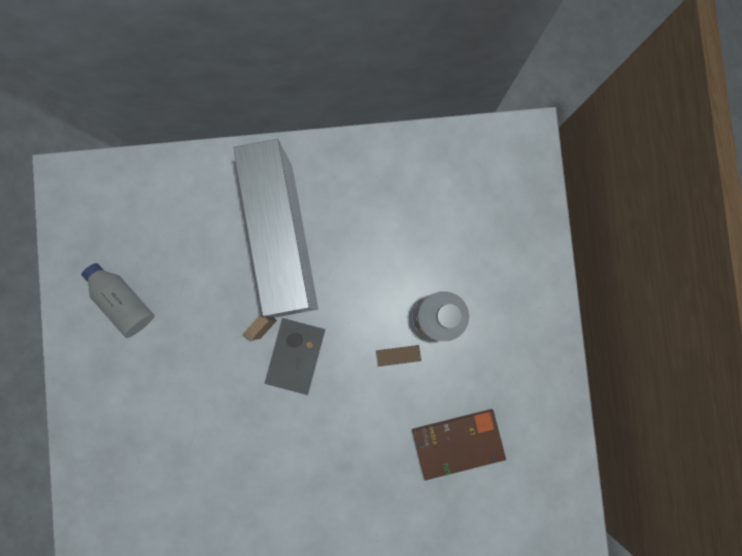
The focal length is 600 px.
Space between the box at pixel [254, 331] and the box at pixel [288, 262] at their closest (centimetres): 0.7
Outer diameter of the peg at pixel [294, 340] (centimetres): 2.2
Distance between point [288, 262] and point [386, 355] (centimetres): 23.7
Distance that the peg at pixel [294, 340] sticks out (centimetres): 1.6
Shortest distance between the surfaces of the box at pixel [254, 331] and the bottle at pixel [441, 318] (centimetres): 21.4
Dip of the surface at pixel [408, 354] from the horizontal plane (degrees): 0
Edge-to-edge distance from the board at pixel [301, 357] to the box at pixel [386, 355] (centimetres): 8.5
